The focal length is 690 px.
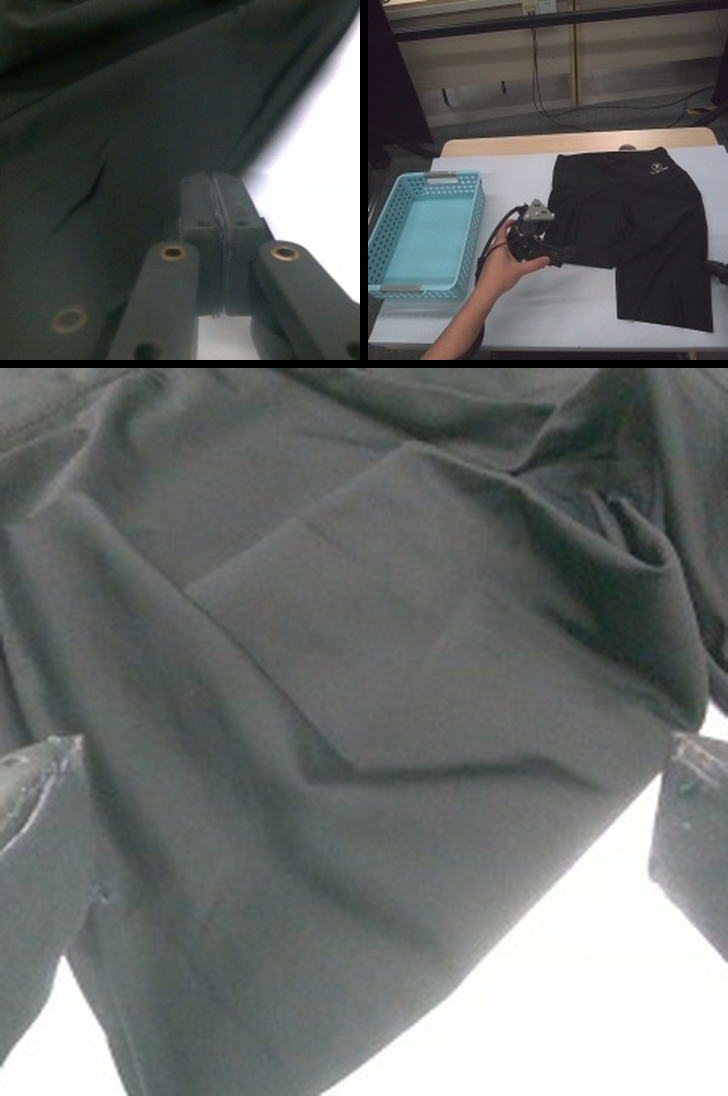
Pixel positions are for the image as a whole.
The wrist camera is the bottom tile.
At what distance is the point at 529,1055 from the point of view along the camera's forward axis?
0.150 m

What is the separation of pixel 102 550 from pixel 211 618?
0.041m

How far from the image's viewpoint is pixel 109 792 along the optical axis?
162mm

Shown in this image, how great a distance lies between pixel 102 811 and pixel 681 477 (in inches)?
8.24

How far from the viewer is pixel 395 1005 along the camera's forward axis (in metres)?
0.148

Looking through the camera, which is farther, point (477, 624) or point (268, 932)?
point (477, 624)

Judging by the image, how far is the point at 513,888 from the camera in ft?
0.543

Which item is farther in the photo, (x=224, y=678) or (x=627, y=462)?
(x=627, y=462)

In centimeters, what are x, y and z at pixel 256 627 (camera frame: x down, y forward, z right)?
(-2.9, 19.2, -3.1)

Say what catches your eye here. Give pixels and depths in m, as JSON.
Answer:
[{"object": "cloth", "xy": [348, 665], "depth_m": 0.190}]

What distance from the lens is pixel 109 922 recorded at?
5.79 inches

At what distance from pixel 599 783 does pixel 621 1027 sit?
0.059m

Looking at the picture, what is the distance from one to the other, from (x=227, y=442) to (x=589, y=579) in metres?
0.126

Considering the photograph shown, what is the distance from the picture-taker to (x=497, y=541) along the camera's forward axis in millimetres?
222

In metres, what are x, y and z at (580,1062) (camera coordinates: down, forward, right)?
(0.070, 0.151, 0.046)

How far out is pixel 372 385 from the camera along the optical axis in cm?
25.1

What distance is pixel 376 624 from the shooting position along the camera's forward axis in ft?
0.651

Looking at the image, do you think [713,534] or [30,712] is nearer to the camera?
[30,712]
